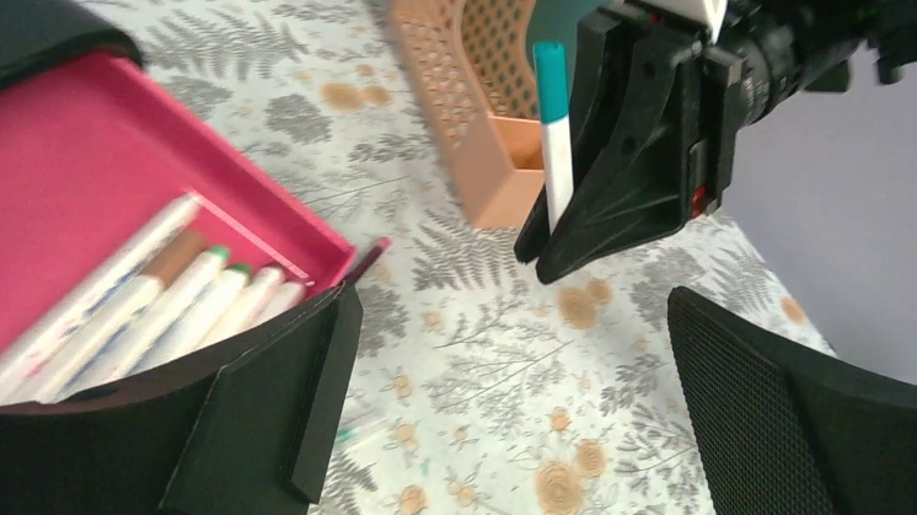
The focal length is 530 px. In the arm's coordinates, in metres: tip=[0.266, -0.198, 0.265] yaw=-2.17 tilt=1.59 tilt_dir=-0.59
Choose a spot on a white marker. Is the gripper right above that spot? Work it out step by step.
White marker: pixel (22, 360)
Spot straight below the gripper: (320, 499)
Gap right in the picture ≈ -0.134 m
Gap up in the picture ≈ 0.004 m
Picture right, in the arm's axes = (cos(yaw), sin(yaw)) = (cos(-2.17), sin(-2.17)) = (-0.564, -0.826)
Picture up, in the arm's axes = (-sin(yaw), cos(yaw)) = (0.826, -0.564)
Move = gap right × picture right + gap up × picture up = -0.134 × (-0.564, -0.826) + 0.004 × (0.826, -0.564) = (0.079, 0.108) m
Goal = tip + move = (0.266, -0.198) + (0.079, 0.108) = (0.345, -0.090) m
Length of the move = √(0.079² + 0.108²) = 0.134 m
Lined up (within 0.02 m)? 0.134 ≥ 0.02, so no
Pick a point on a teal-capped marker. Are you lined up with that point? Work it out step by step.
Teal-capped marker: pixel (550, 54)
Spot straight below the gripper: (320, 499)
Gap right in the picture ≈ 0.005 m
Gap up in the picture ≈ 0.097 m
Picture right, in the arm's axes = (cos(yaw), sin(yaw)) = (cos(-2.17), sin(-2.17)) = (-0.564, -0.826)
Picture up, in the arm's axes = (-sin(yaw), cos(yaw)) = (0.826, -0.564)
Move = gap right × picture right + gap up × picture up = 0.005 × (-0.564, -0.826) + 0.097 × (0.826, -0.564) = (0.077, -0.059) m
Goal = tip + move = (0.266, -0.198) + (0.077, -0.059) = (0.343, -0.257) m
Length of the move = √(0.077² + (-0.059)²) = 0.097 m
Lined up (within 0.02 m)? 0.097 ≥ 0.02, so no
